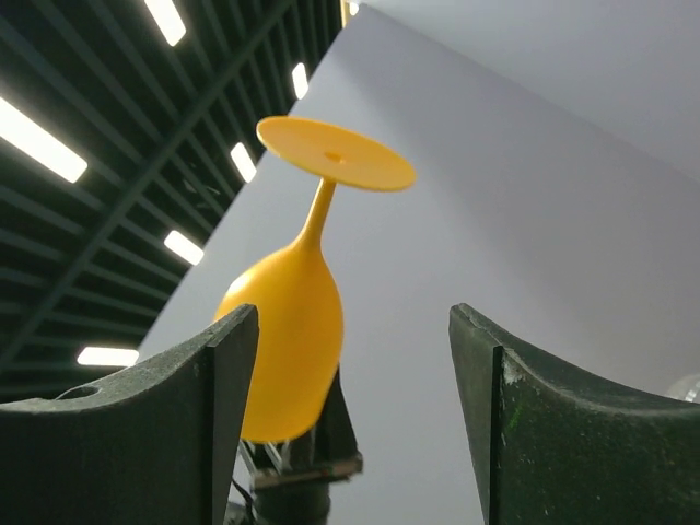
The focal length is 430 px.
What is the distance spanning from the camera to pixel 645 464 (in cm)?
5.4

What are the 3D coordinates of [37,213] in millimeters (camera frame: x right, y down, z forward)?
(-1354, -231, 1797)

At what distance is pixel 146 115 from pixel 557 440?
91.89 inches

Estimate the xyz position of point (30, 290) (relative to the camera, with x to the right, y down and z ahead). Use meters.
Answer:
(-1.581, 0.106, 2.049)

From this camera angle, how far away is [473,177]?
0.760 metres

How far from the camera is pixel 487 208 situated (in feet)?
2.459

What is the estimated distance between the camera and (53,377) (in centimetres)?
241.5

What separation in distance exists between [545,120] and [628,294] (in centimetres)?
33.7

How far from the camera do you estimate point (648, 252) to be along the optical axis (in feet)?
2.377

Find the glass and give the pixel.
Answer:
(290, 328)

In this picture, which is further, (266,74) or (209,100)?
(266,74)

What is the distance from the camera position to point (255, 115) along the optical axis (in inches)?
113.43

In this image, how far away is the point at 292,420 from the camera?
0.824ft

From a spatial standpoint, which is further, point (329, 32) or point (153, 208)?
point (329, 32)

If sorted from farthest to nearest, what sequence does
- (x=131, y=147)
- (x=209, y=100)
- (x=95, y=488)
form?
(x=209, y=100) > (x=131, y=147) > (x=95, y=488)

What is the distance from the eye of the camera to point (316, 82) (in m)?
0.808

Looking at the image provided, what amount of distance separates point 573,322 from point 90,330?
106.46 inches

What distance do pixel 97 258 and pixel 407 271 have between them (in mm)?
2187
